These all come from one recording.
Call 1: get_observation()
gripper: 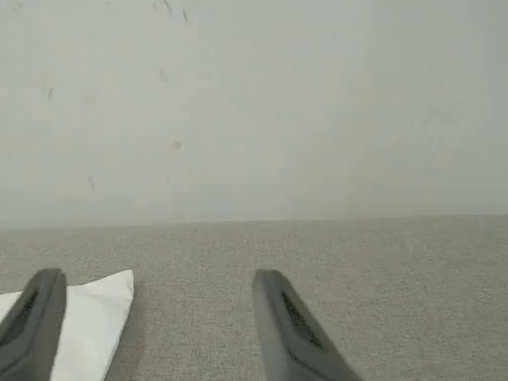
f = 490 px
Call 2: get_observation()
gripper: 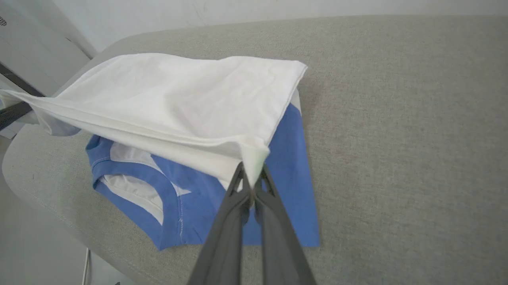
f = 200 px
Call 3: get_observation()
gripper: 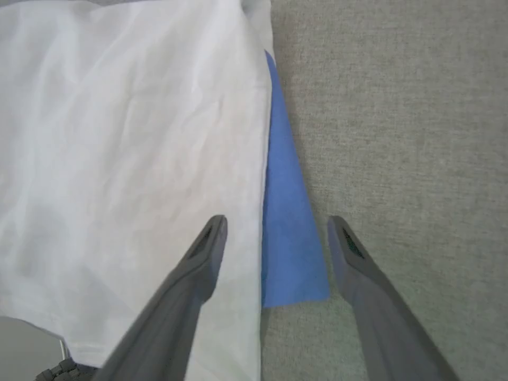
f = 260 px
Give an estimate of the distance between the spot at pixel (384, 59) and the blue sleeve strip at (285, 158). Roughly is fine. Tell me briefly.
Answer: Somewhere around 8 centimeters.
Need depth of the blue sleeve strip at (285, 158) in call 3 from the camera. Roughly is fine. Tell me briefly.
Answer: Depth: 13 centimeters.
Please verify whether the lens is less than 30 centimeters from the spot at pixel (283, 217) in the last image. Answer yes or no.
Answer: Yes
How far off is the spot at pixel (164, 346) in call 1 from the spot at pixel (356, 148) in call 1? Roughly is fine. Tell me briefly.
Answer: My estimate is 39 centimeters.
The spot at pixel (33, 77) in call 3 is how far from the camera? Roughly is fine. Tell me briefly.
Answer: It's roughly 18 centimeters from the lens.
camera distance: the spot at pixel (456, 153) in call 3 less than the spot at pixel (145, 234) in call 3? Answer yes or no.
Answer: Yes
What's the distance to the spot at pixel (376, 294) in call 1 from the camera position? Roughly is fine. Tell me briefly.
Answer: The camera is 39 centimeters from the spot at pixel (376, 294) in call 1.
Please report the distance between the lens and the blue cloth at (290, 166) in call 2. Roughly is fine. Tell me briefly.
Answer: Depth: 19 centimeters.
